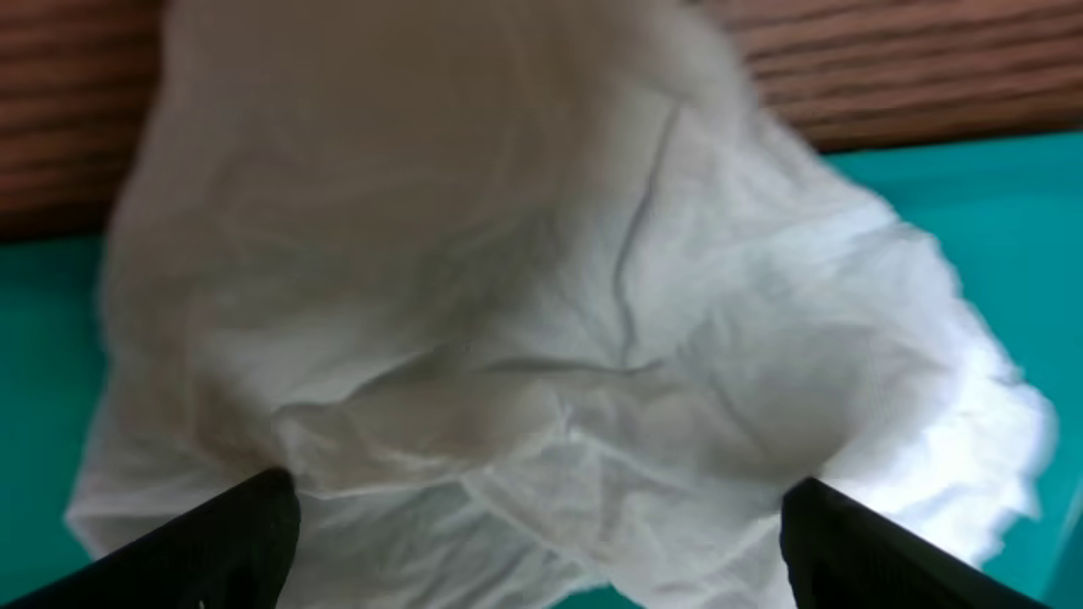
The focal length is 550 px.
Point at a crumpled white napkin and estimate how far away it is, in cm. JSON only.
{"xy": [559, 305], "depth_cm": 9.4}
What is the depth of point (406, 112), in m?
0.09
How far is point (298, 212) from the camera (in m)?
0.09
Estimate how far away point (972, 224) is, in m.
0.10
